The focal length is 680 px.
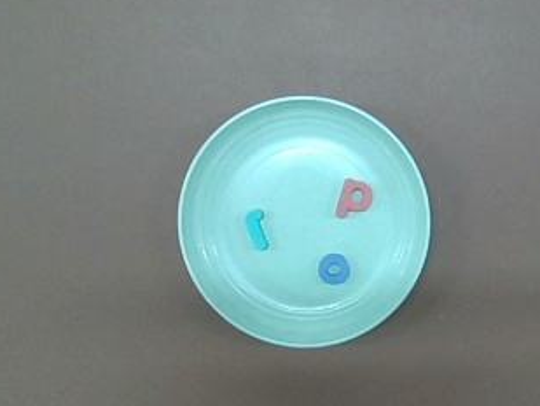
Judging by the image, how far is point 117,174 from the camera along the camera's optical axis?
57.0 centimetres

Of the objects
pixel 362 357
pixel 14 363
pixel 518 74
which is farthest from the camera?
pixel 14 363

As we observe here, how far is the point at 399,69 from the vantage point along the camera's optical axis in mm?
535

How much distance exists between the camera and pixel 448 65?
53.0 centimetres

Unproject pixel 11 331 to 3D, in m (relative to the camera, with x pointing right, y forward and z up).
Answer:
(-0.216, 0.593, -0.109)

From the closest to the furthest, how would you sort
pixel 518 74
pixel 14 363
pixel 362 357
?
pixel 518 74
pixel 362 357
pixel 14 363

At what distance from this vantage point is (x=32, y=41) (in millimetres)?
569

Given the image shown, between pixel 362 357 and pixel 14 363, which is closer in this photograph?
pixel 362 357

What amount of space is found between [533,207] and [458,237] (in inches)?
2.58

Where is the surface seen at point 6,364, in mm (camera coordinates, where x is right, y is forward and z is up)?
(-223, 596, -139)

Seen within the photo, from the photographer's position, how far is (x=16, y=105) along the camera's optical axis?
57.6 centimetres

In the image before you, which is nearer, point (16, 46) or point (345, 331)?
point (345, 331)

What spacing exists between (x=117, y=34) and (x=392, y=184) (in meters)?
0.247

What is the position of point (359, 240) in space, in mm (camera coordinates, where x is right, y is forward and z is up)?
(73, 545, -31)

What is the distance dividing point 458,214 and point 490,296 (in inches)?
2.90

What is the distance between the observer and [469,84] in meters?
0.529

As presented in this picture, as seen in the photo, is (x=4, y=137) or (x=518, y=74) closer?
(x=518, y=74)

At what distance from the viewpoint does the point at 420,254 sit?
20.46 inches

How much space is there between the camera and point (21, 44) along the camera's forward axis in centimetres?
57.1

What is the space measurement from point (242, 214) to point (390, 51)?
0.175m

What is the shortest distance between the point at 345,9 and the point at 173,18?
13.5 centimetres

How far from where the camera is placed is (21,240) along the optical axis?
0.585 meters

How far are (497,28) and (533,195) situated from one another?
0.135 metres
